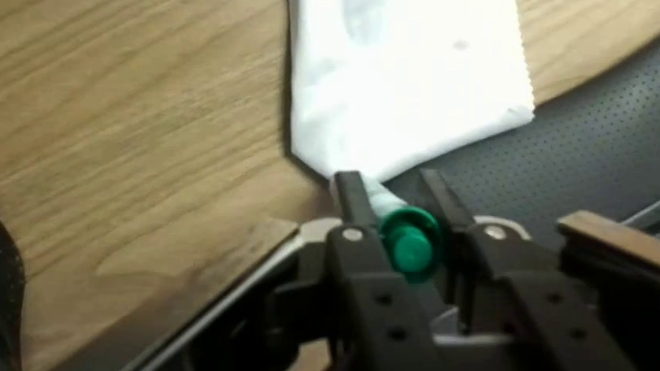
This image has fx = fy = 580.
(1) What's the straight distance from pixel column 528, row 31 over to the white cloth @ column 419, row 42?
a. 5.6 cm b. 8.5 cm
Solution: a
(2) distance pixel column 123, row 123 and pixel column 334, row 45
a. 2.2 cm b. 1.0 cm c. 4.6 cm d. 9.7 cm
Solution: d
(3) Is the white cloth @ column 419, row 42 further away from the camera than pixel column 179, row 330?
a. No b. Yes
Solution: b
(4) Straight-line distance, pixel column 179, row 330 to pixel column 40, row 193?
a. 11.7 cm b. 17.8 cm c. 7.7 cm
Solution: b
